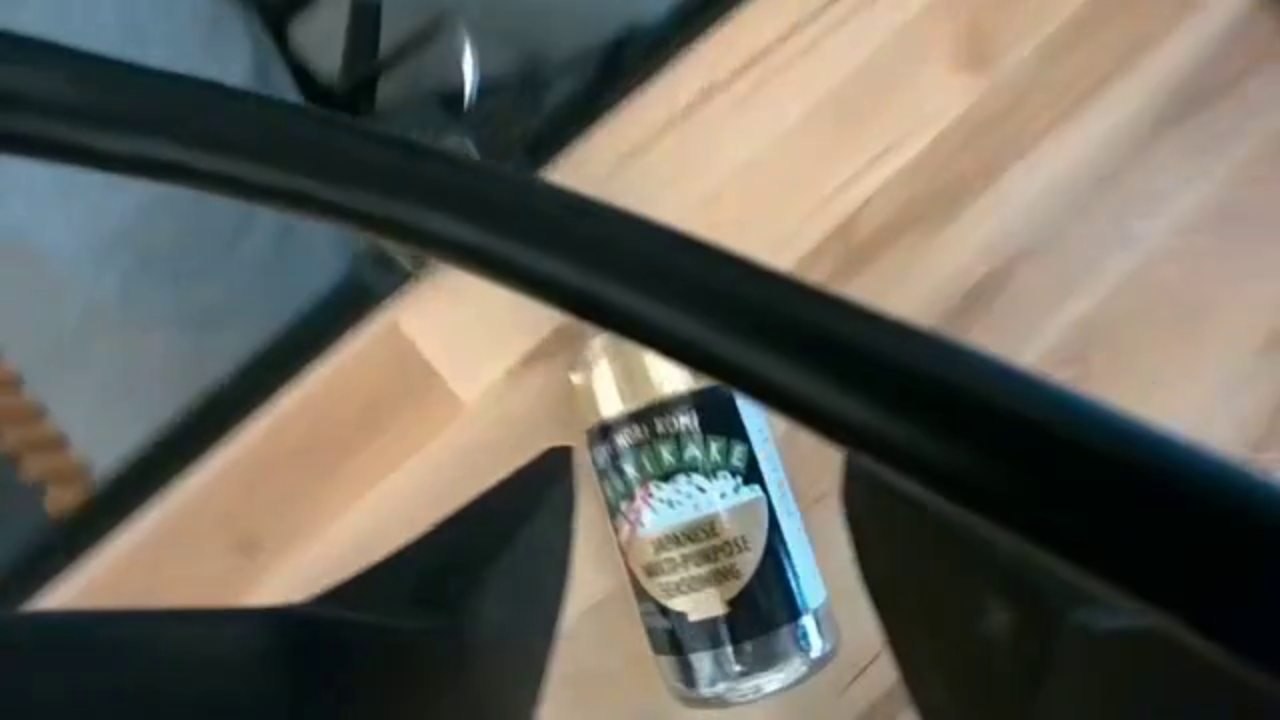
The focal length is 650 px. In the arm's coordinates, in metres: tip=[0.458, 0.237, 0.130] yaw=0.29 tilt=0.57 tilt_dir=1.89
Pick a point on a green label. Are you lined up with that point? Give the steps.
Green label: pixel (699, 541)
Where the gripper would land: (713, 473)
Error right in the image: about 0.001 m
Error up in the image: about -0.016 m
Image right, in the arm's axes = (cos(yaw), sin(yaw)) = (cos(0.29), sin(0.29)) = (0.958, 0.286)
Image up, in the arm's axes = (-sin(yaw), cos(yaw)) = (-0.286, 0.958)
Move = error right * image right + error up * image up = 0.001 * (0.958, 0.286) + (-0.016) * (-0.286, 0.958) = (0.006, -0.015) m
New position = tip + move = (0.458, 0.237) + (0.006, -0.015) = (0.464, 0.222) m
Distance to move = sqrt(0.006^2 + (-0.015)^2) = 0.016 m
Lined up (within 0.02 m)? 0.016 < 0.02, so yes
